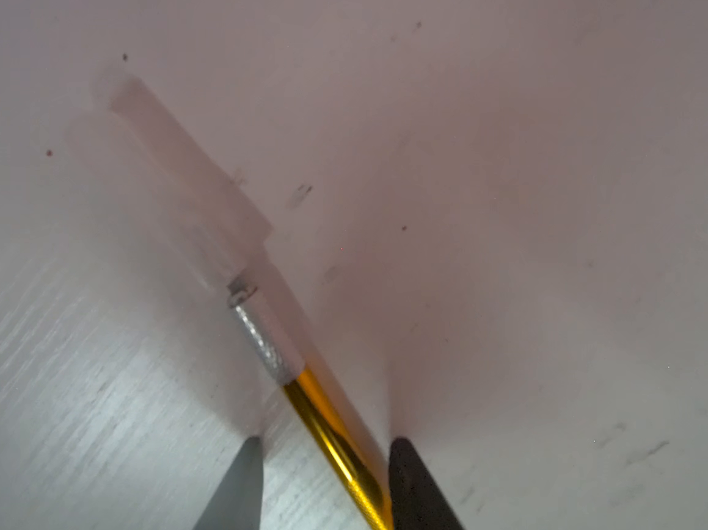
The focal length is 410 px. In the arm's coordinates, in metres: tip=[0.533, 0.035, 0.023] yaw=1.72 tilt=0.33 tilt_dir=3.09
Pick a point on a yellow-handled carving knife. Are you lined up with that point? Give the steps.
Yellow-handled carving knife: pixel (311, 397)
Spot straight below the gripper: (324, 453)
Gap right in the picture ≈ -0.002 m
Gap up in the picture ≈ 0.013 m
Picture right, in the arm's axes = (cos(yaw), sin(yaw)) = (cos(1.72), sin(1.72)) = (-0.149, 0.989)
Picture up, in the arm's axes = (-sin(yaw), cos(yaw)) = (-0.989, -0.149)
Move = gap right * picture right + gap up * picture up = -0.002 * (-0.149, 0.989) + 0.013 * (-0.989, -0.149) = (-0.013, -0.004) m
Target = tip + move = (0.533, 0.035) + (-0.013, -0.004) = (0.520, 0.031) m
Length of the move = sqrt((-0.013)^2 + (-0.004)^2) = 0.014 m
Lined up (within 0.02 m)? 0.014 < 0.02, so yes
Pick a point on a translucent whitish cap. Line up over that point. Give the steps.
Translucent whitish cap: pixel (187, 170)
Spot straight below the gripper: (324, 453)
Gap right in the picture ≈ -0.029 m
Gap up in the picture ≈ 0.064 m
Picture right, in the arm's axes = (cos(yaw), sin(yaw)) = (cos(1.72), sin(1.72)) = (-0.149, 0.989)
Picture up, in the arm's axes = (-sin(yaw), cos(yaw)) = (-0.989, -0.149)
Move = gap right * picture right + gap up * picture up = -0.029 * (-0.149, 0.989) + 0.064 * (-0.989, -0.149) = (-0.059, -0.038) m
Target = tip + move = (0.533, 0.035) + (-0.059, -0.038) = (0.474, -0.003) m
Length of the move = sqrt((-0.059)^2 + (-0.038)^2) = 0.070 m
Lined up already (within 0.02 m)? 0.070 >= 0.02, so no
